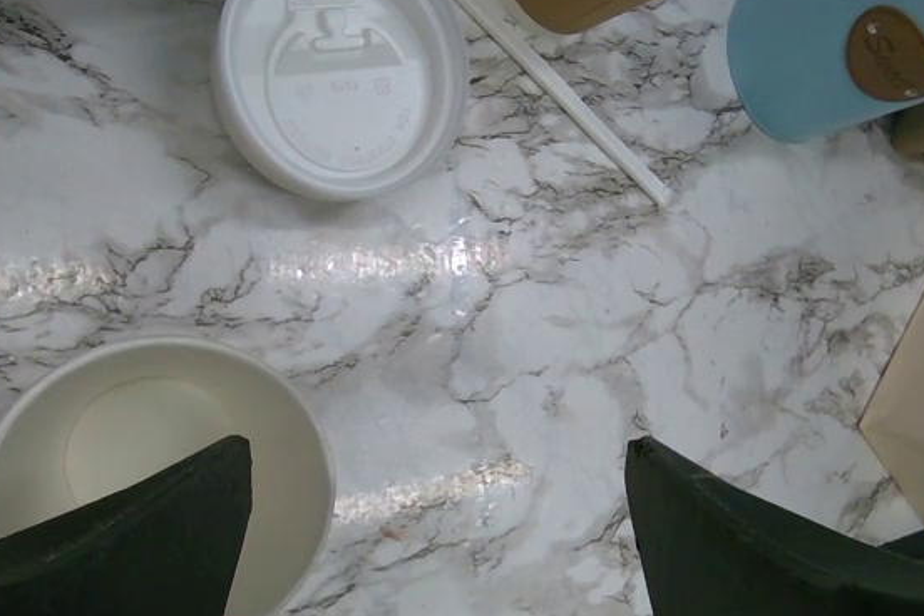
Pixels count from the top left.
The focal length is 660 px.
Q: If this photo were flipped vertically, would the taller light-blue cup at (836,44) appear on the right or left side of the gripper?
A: right
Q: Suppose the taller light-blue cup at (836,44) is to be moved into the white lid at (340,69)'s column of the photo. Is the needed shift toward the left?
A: yes
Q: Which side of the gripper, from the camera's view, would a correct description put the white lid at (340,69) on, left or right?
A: left
